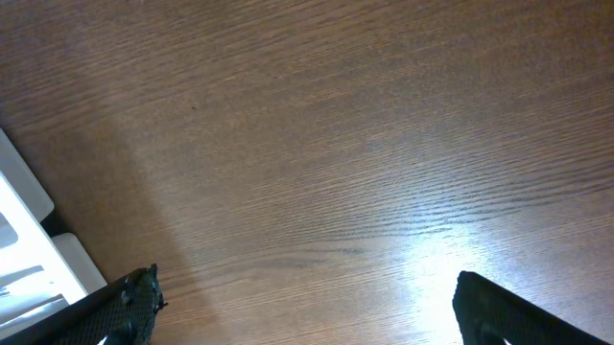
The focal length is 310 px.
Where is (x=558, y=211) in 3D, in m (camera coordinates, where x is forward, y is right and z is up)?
(0.256, 0.212, -0.033)

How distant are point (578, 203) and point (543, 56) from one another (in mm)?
126

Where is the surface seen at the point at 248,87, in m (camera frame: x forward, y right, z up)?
(0.233, -0.041, 0.063)

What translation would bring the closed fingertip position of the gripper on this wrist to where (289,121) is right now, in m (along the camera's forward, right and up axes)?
(0.145, -0.011, 0.073)

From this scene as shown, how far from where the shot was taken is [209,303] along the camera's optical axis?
0.959 feet

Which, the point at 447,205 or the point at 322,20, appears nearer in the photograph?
the point at 322,20

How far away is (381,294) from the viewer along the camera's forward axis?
28.5 centimetres

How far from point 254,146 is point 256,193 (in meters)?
0.040

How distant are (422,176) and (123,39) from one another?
0.818ft

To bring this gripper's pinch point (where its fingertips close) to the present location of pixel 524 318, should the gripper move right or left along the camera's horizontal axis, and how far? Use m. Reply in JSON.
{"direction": "right", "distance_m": 0.047}

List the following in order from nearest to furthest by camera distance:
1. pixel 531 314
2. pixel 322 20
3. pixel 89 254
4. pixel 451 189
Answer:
pixel 531 314, pixel 322 20, pixel 451 189, pixel 89 254

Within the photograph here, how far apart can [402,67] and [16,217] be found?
289mm

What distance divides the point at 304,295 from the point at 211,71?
0.687 feet

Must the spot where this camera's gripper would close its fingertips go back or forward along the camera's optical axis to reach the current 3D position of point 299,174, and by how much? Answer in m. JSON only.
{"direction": "forward", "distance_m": 0.158}

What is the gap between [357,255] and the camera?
273 mm

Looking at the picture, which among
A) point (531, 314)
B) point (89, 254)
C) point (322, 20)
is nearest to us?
point (531, 314)

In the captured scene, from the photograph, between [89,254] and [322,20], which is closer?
[322,20]

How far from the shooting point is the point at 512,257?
0.886 feet

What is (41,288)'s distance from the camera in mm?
284

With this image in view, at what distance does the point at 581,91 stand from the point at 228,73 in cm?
26.1

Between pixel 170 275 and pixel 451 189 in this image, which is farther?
pixel 170 275

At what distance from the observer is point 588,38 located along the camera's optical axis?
217 mm

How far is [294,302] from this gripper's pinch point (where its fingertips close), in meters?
0.214

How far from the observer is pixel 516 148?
24.1 centimetres

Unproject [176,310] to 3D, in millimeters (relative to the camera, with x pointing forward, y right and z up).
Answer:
(296, -122, -134)

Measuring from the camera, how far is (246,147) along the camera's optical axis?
0.246 m

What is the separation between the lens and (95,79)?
9.18 inches
